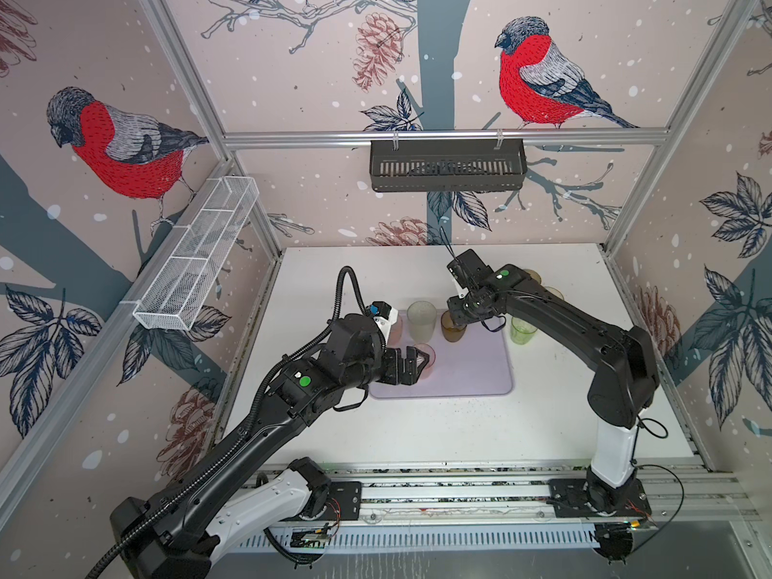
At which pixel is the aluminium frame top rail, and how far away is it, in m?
(229, 134), 0.937 m
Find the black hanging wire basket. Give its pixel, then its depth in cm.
(394, 168), 94.7 cm
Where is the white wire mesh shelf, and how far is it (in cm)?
(172, 299), 71.0 cm
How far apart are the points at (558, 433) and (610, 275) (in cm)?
57.6
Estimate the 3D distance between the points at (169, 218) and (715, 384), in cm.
130.6
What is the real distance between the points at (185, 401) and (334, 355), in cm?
53.8
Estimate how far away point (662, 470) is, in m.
0.673
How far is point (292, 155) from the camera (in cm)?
100.3
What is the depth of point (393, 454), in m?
0.810
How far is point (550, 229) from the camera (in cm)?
122.2
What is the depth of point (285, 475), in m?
0.624
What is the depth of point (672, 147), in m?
0.948
